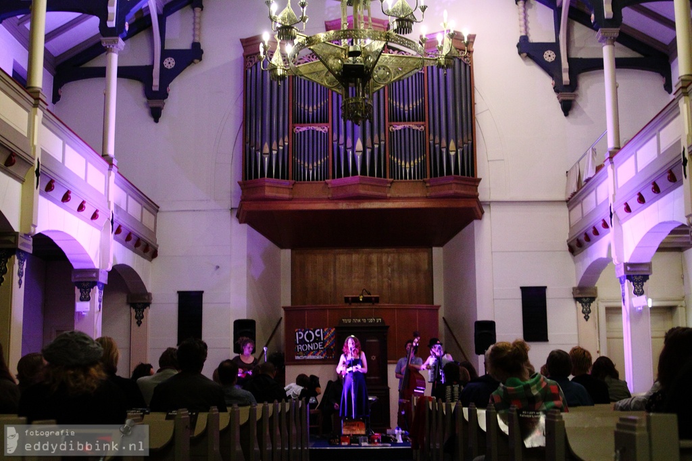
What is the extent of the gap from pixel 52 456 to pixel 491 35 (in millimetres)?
13591

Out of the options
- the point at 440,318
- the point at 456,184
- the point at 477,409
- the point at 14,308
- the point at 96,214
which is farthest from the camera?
the point at 440,318

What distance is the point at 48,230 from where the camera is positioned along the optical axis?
9.79 m

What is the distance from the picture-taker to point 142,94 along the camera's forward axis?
50.8 feet

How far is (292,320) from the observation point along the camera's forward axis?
47.0ft

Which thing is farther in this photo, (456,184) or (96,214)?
(456,184)

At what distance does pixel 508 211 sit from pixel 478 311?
2.00m

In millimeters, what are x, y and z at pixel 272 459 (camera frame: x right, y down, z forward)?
(-622, 1928, 6516)

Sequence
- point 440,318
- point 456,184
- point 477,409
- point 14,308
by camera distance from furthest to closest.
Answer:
point 440,318 > point 456,184 > point 14,308 > point 477,409

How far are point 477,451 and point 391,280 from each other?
38.8ft

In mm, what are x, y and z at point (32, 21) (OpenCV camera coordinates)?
(-3833, -2545, 9469)

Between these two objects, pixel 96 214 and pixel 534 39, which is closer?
pixel 96 214

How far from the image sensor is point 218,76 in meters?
15.4

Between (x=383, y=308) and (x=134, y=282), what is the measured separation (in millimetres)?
4618

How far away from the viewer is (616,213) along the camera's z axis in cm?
1141

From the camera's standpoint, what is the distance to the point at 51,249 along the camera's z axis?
555 inches

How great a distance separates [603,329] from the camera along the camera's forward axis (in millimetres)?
15023

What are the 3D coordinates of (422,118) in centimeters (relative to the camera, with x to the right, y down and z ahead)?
(139, -204, 1415)

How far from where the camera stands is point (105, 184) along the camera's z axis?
470 inches

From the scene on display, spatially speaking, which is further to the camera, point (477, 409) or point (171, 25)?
point (171, 25)

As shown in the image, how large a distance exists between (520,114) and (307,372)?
21.1 ft

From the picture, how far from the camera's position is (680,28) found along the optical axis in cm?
908

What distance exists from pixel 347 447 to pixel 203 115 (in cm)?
745
